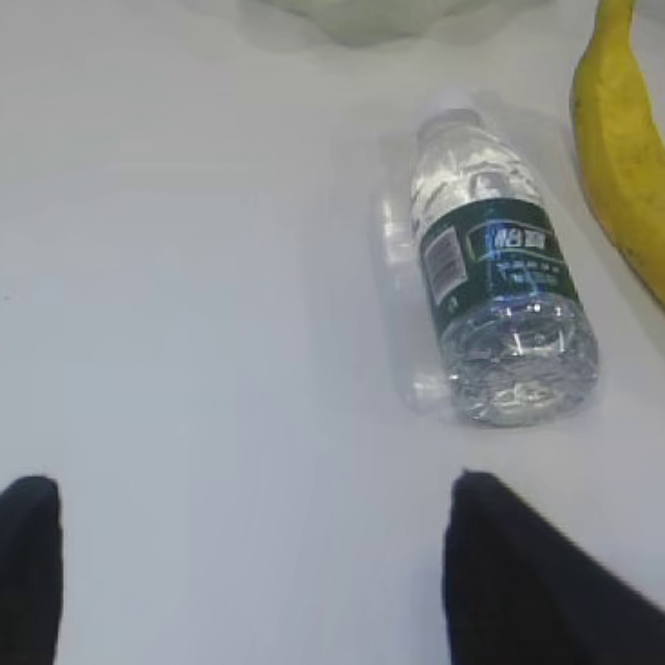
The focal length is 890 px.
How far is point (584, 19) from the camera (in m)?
0.56
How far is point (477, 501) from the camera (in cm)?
10.8
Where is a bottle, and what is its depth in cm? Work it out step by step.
Position in the image: (519, 346)
Opposite edges: (425, 276), (556, 242)
Apparent size = sqrt((556 - 425)^2 + (276 - 242)^2) = 135 px
Real size: about 5.5 cm
Distance = focal length * real size / apparent size = 890 * 5.5 / 135 = 36.3 cm
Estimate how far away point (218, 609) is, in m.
0.34
